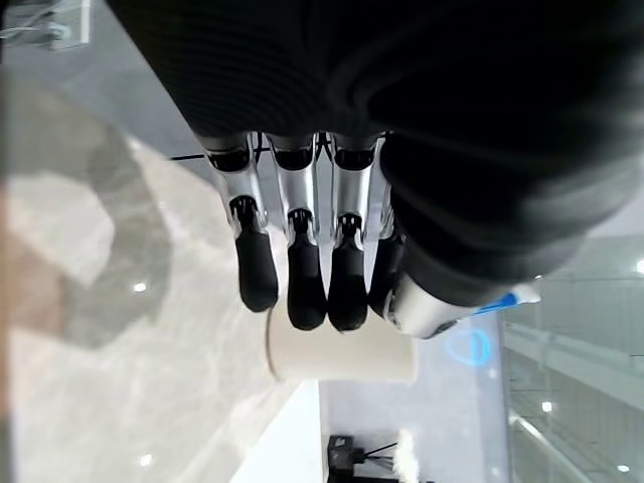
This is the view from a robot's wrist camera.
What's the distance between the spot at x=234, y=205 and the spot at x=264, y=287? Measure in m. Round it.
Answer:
Approximately 0.04 m.
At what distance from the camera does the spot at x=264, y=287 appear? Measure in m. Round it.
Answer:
Approximately 0.13 m.
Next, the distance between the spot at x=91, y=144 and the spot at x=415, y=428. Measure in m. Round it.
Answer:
Approximately 0.68 m.
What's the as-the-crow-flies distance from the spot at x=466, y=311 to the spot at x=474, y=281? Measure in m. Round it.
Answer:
Approximately 0.02 m.
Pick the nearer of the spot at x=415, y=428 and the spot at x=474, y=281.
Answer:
The spot at x=474, y=281.
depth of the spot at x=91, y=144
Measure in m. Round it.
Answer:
Approximately 0.13 m.
